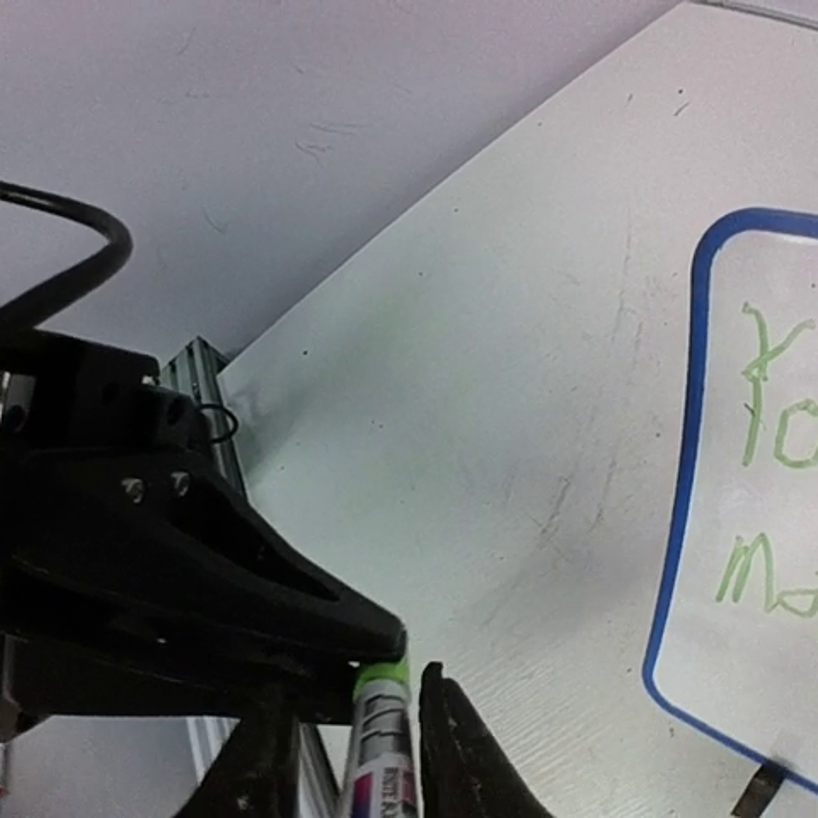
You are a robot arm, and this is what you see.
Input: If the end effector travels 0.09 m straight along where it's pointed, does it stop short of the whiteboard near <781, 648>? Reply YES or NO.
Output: NO
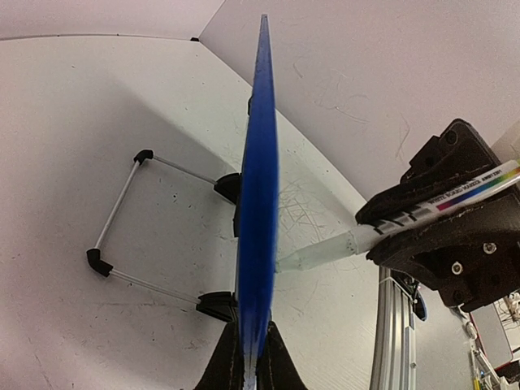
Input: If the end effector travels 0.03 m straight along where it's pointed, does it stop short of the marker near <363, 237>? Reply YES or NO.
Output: NO
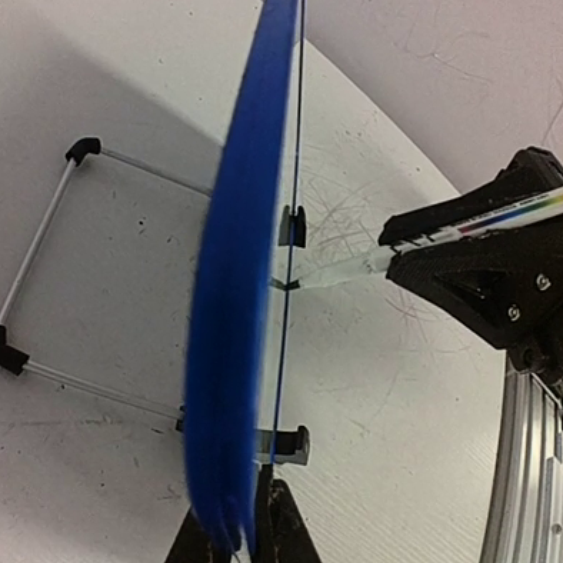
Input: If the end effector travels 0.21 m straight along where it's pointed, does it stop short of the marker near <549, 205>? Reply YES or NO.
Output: NO
